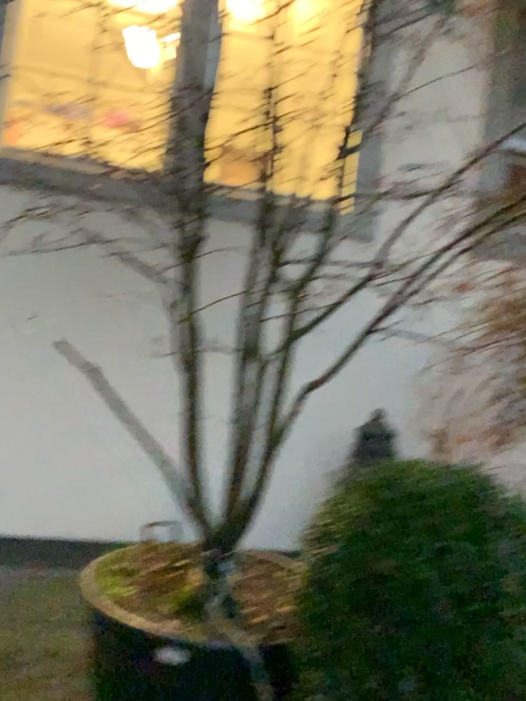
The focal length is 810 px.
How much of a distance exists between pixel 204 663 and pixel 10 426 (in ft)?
6.80

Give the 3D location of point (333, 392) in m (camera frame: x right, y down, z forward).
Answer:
(0.34, 0.20, 3.87)

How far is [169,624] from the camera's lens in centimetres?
214

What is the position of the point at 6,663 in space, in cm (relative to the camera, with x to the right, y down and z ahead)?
(-84, 102, 273)

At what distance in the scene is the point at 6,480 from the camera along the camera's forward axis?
12.5 ft

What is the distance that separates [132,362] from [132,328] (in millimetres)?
166

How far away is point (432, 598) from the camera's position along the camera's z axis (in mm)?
1632

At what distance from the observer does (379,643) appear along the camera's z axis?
1.65 m

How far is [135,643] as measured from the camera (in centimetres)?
217

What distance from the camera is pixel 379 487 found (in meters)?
1.75

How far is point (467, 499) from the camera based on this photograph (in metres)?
1.74

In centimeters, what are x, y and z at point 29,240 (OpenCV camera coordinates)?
(-107, -51, 371)

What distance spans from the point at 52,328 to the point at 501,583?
270cm

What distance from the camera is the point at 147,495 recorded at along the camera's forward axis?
13.0 ft

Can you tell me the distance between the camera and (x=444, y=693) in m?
1.61
